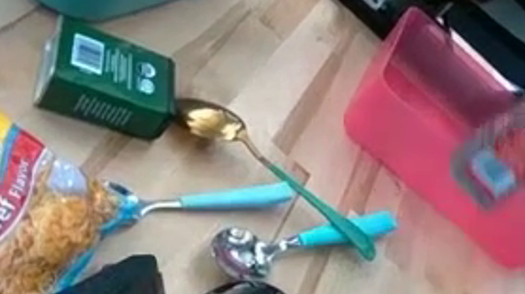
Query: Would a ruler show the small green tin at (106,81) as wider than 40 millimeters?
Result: Yes
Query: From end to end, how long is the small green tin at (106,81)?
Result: I make the small green tin at (106,81) about 85 millimeters.
